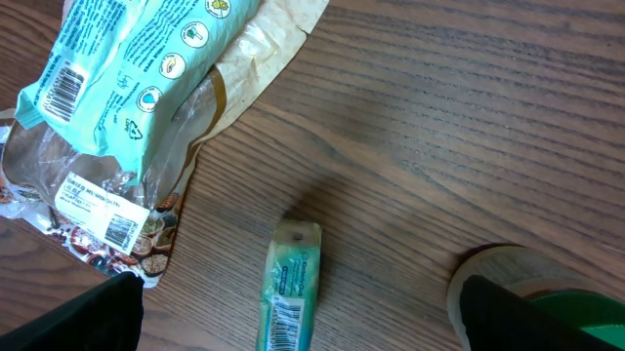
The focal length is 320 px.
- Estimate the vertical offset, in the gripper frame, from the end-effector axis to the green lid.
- Roughly 0.6 in down.
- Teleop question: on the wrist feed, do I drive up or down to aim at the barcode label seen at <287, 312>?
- The answer is down.
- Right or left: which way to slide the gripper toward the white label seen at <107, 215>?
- For the white label seen at <107, 215>, it's left.
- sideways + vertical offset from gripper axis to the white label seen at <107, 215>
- You'd move 4.7 in left and 1.1 in down.
